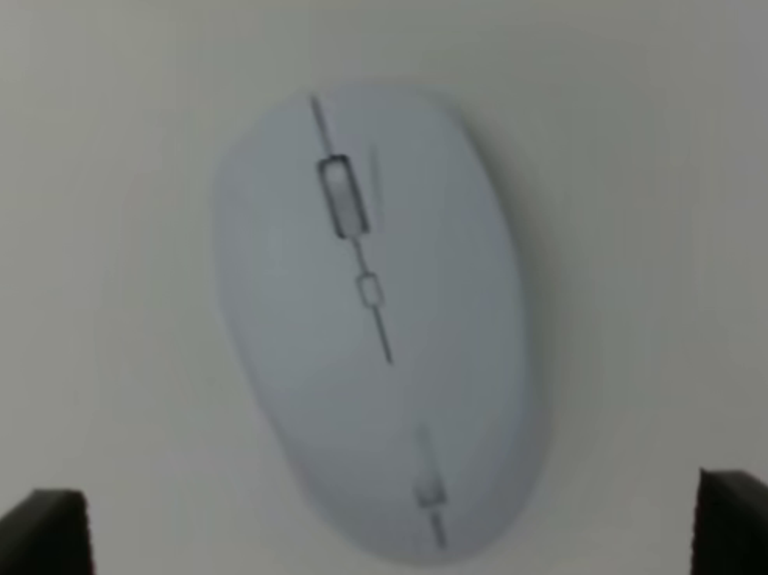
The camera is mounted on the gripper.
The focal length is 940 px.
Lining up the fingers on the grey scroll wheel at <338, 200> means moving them 1 centimeter left and 2 centimeters up.
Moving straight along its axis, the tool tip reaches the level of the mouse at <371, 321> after 7 centimeters.
